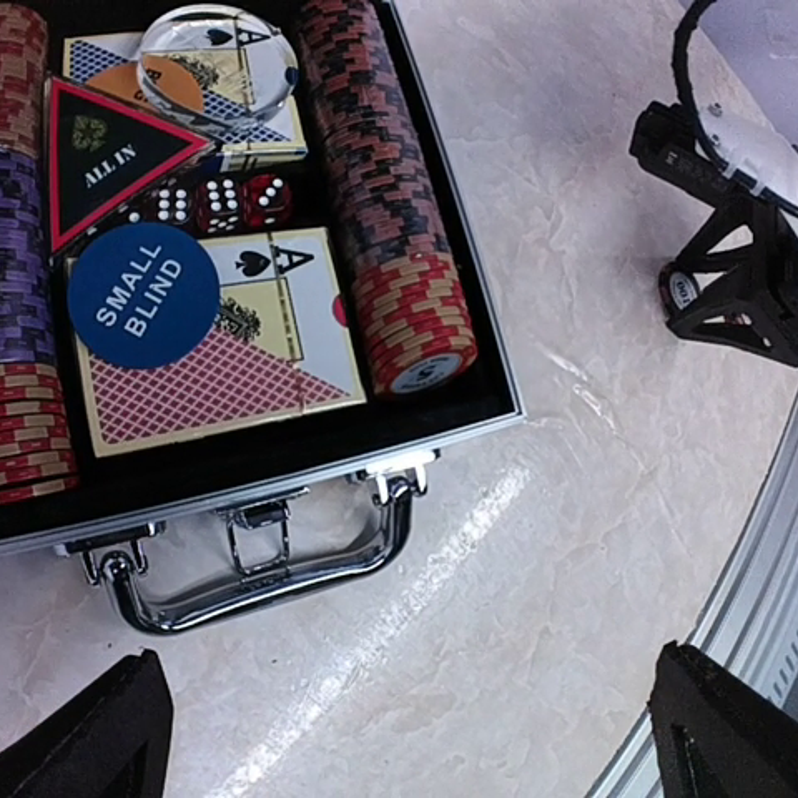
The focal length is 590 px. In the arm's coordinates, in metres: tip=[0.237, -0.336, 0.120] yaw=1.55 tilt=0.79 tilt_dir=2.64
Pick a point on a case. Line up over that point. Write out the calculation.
Case: at (241, 474)
Going straight down, the gripper lands at: (271, 612)
Gap right in the picture ≈ -0.015 m
Gap up in the picture ≈ 0.046 m
Picture right, in the arm's axes = (cos(yaw), sin(yaw)) = (cos(1.55), sin(1.55)) = (0.021, 1.000)
Picture up, in the arm's axes = (-sin(yaw), cos(yaw)) = (-1.000, 0.021)
Move = gap right · picture right + gap up · picture up = -0.015 · (0.021, 1.000) + 0.046 · (-1.000, 0.021) = (-0.046, -0.014) m
Target = tip + move = (0.237, -0.336) + (-0.046, -0.014) = (0.191, -0.350) m
Length of the move = √((-0.046)² + (-0.014)²) = 0.048 m
Lined up to begin with (within 0.02 m)? 0.048 ≥ 0.02, so no
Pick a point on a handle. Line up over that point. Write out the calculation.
Handle: at (256, 589)
Going straight down, the gripper lands at: (271, 612)
Gap right in the picture ≈ -0.006 m
Gap up in the picture ≈ 0.009 m
Picture right, in the arm's axes = (cos(yaw), sin(yaw)) = (cos(1.55), sin(1.55)) = (0.021, 1.000)
Picture up, in the arm's axes = (-sin(yaw), cos(yaw)) = (-1.000, 0.021)
Move = gap right · picture right + gap up · picture up = -0.006 · (0.021, 1.000) + 0.009 · (-1.000, 0.021) = (-0.009, -0.006) m
Target = tip + move = (0.237, -0.336) + (-0.009, -0.006) = (0.228, -0.342) m
Length of the move = √((-0.009)² + (-0.006)²) = 0.011 m
Lined up to begin with (within 0.02 m)? 0.011 < 0.02, so yes
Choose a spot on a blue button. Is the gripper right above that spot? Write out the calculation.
Blue button: at (142, 291)
Going straight down, the gripper lands at: (271, 612)
Gap right in the picture ≈ -0.050 m
Gap up in the picture ≈ 0.100 m
Picture right, in the arm's axes = (cos(yaw), sin(yaw)) = (cos(1.55), sin(1.55)) = (0.021, 1.000)
Picture up, in the arm's axes = (-sin(yaw), cos(yaw)) = (-1.000, 0.021)
Move = gap right · picture right + gap up · picture up = -0.050 · (0.021, 1.000) + 0.100 · (-1.000, 0.021) = (-0.101, -0.048) m
Target = tip + move = (0.237, -0.336) + (-0.101, -0.048) = (0.136, -0.384) m
Length of the move = √((-0.101)² + (-0.048)²) = 0.112 m
Lined up (within 0.02 m)? 0.112 ≥ 0.02, so no
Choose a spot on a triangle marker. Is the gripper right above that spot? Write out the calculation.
Triangle marker: at (112, 148)
Going straight down, the gripper lands at: (271, 612)
Gap right in the picture ≈ -0.067 m
Gap up in the picture ≈ 0.144 m
Picture right, in the arm's axes = (cos(yaw), sin(yaw)) = (cos(1.55), sin(1.55)) = (0.021, 1.000)
Picture up, in the arm's axes = (-sin(yaw), cos(yaw)) = (-1.000, 0.021)
Move = gap right · picture right + gap up · picture up = -0.067 · (0.021, 1.000) + 0.144 · (-1.000, 0.021) = (-0.145, -0.064) m
Target = tip + move = (0.237, -0.336) + (-0.145, -0.064) = (0.092, -0.400) m
Length of the move = √((-0.145)² + (-0.064)²) = 0.158 m
Lined up (within 0.02 m)? 0.158 ≥ 0.02, so no
